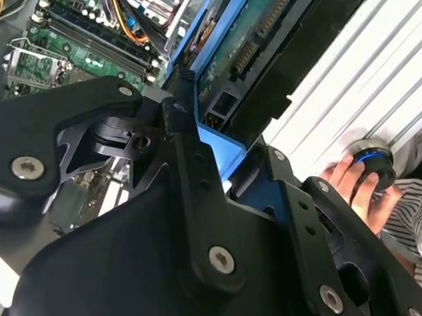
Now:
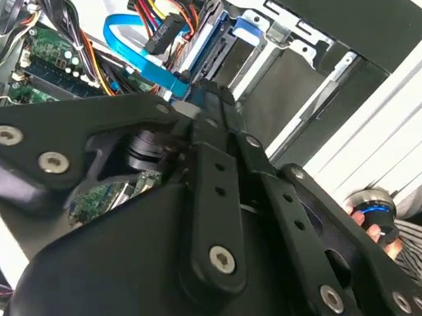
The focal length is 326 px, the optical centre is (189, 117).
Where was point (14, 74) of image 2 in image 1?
[33, 16]
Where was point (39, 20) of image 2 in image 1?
out of view
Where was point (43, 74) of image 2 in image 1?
[62, 14]
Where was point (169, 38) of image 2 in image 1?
out of view
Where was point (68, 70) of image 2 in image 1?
[85, 12]
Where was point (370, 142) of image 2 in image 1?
[368, 90]
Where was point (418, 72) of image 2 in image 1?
[412, 18]
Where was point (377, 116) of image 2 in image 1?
[374, 63]
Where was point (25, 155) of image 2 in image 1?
on the gripper
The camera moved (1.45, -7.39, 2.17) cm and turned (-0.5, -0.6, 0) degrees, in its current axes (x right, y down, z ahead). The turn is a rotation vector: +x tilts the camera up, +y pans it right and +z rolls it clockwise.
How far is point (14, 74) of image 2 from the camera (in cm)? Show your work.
Same point in image 1: (33, 16)
Lens distortion: small
Without the rotation = (33, 16) rotated by (0.5, 0.6, 0) degrees = (37, 13)
Parallax in y = 13 - 74 = -61 px
Pixels from centre = 13 - 117 = -104 px
Depth = (focal length * move down - pixels from centre * move ahead) / parallax = (326 * (-7.39) - (-104) * 2.17) / (-61) = (-2409.14 - (-225.68)) / (-61) = -2183.46 / (-61) = 35.8 cm
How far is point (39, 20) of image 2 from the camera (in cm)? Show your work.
Same point in image 1: out of view, so can't triangulate
Depth ~ 34.7 cm
